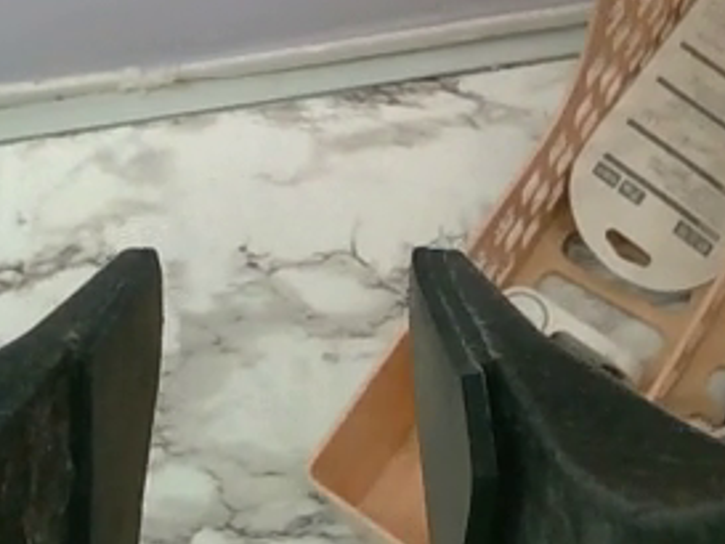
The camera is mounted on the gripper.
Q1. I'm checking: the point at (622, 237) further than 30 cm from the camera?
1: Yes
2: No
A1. 1: Yes

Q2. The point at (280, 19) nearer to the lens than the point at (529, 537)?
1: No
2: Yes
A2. 1: No

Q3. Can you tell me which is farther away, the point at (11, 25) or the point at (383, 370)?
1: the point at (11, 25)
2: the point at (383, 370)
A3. 1: the point at (11, 25)

